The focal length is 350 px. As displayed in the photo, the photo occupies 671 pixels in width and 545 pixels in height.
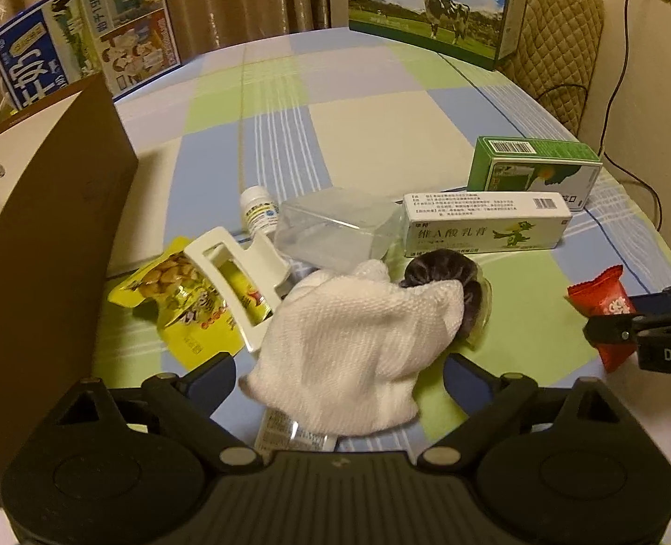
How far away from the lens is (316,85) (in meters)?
0.382

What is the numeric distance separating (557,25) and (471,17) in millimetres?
373

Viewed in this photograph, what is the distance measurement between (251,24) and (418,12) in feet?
3.600

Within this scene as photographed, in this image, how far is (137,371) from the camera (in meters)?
0.195

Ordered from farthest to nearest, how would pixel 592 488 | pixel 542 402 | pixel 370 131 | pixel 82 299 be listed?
pixel 370 131, pixel 82 299, pixel 542 402, pixel 592 488

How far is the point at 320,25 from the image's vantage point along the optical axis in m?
1.148

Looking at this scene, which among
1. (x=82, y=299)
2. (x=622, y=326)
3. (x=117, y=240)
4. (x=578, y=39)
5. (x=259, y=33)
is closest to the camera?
(x=622, y=326)

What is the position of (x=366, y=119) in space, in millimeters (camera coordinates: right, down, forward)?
(31, -158, 333)

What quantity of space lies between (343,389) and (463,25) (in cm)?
49.8

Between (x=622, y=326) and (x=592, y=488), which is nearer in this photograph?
(x=592, y=488)

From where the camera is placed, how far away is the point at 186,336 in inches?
7.86

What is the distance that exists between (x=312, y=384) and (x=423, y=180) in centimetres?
20.3

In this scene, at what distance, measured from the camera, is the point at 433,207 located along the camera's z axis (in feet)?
0.697

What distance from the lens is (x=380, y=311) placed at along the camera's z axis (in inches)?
5.21

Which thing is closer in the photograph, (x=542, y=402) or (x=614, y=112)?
(x=542, y=402)

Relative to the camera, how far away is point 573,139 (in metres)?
0.315

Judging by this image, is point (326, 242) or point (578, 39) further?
point (578, 39)

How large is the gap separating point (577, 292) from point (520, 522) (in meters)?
0.205

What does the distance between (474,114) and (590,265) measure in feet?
0.698

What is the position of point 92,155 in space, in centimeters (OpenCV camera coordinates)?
(-20.0, -9.6, 22.2)

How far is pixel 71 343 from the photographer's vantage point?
0.176 metres

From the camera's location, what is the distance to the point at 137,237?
0.852 ft

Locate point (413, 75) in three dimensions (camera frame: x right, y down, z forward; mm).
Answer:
(100, -257, 393)
